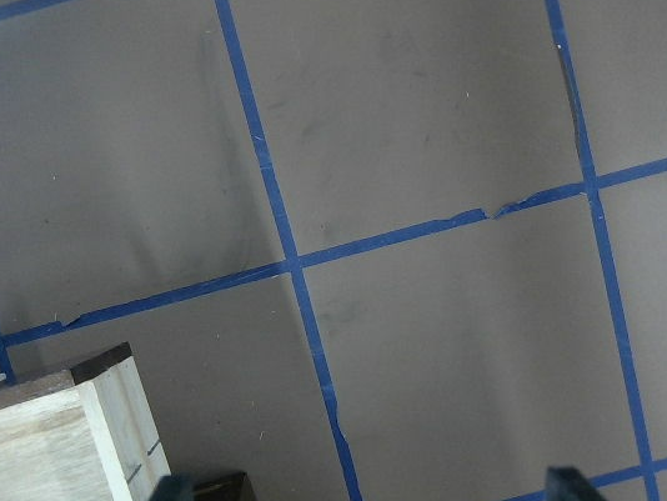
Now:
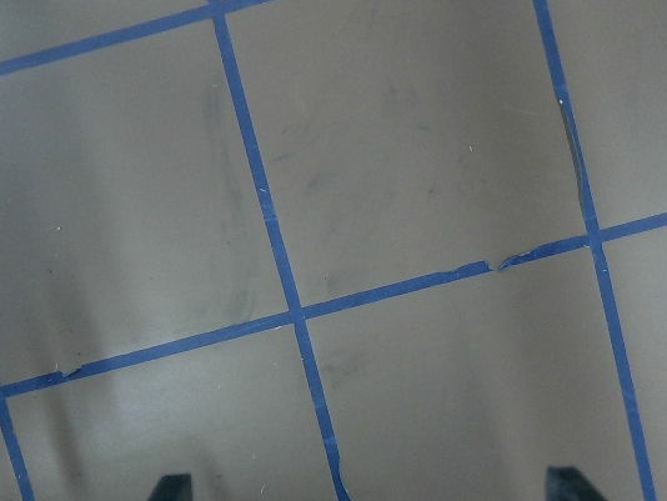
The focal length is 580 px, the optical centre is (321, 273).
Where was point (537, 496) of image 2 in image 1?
[531, 441]
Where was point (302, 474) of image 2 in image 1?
[301, 420]
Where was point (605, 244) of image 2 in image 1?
[601, 191]
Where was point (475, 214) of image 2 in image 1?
[471, 161]
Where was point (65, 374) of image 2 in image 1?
[64, 323]
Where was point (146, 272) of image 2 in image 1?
[143, 222]
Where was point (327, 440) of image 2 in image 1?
[325, 387]
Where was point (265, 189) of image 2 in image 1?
[260, 137]
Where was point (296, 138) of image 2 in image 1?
[292, 84]
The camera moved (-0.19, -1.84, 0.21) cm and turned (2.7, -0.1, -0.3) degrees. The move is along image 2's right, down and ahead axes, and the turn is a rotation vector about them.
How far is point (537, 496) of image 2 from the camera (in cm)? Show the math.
Match in image 1: (531, 441)
Lens distortion: small
With the camera's turn undone = (531, 441) rotated by (-2.7, 0.1, 0.3) degrees = (534, 472)
Disparity in y = 472 - 496 = -24 px
Pixels from centre = 472 - 273 = 199 px
Depth = (focal length * move down - pixels from centre * move ahead) / disparity = (580 * (-1.84) - 199 * 0.21) / (-24) = (-1067.2 - 41.79) / (-24) = -1108.99 / (-24) = 46.2 cm
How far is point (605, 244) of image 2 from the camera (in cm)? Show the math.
Match in image 1: (601, 191)
Lens distortion: small
With the camera's turn undone = (601, 191) rotated by (-2.7, 0.1, 0.3) degrees = (601, 220)
Disparity in y = 220 - 244 = -24 px
Pixels from centre = 220 - 273 = -53 px
Depth = (focal length * move down - pixels from centre * move ahead) / disparity = (580 * (-1.84) - (-53) * 0.21) / (-24) = (-1067.2 - (-11.13)) / (-24) = -1056.07 / (-24) = 44.0 cm
